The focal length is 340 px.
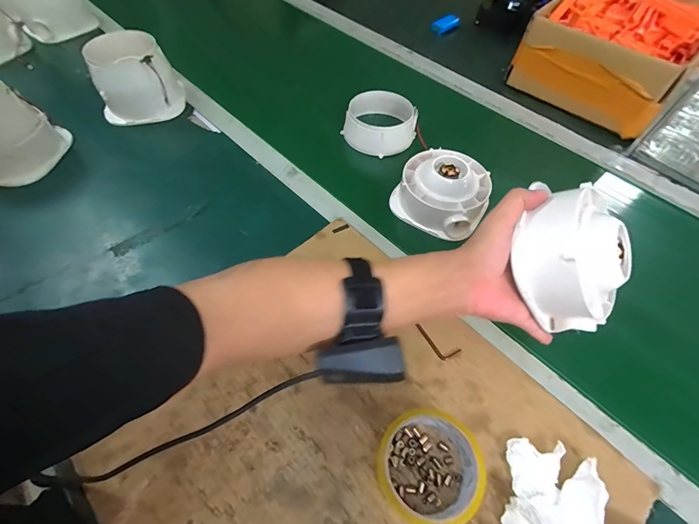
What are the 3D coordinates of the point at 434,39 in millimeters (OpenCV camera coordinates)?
(208, -544, 841)

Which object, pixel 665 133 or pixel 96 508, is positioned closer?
pixel 96 508

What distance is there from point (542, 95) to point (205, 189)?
663 mm

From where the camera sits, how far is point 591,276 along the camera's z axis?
0.298 m

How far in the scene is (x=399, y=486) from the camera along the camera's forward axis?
324 mm

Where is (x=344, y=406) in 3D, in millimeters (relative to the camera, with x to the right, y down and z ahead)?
(-5, 153, 364)

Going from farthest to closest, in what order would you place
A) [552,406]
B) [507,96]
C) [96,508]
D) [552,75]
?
[507,96] > [552,75] > [552,406] > [96,508]

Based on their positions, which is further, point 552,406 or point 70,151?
point 70,151

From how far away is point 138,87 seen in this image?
595 millimetres

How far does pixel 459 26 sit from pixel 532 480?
967 millimetres

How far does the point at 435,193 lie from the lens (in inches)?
19.56

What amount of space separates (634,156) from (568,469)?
56.1cm

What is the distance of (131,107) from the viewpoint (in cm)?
61.9

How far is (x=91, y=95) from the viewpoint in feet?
2.495

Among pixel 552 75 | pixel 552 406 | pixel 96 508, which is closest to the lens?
pixel 96 508

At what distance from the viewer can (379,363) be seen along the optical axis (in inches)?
10.90

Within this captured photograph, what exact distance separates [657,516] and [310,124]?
5.868 feet

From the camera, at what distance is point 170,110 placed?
2.096ft

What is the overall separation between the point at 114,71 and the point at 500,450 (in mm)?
782

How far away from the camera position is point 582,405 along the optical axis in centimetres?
37.9

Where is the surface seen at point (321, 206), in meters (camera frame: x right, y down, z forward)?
(-0.044, -0.087, 0.534)

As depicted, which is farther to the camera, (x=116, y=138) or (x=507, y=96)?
(x=507, y=96)
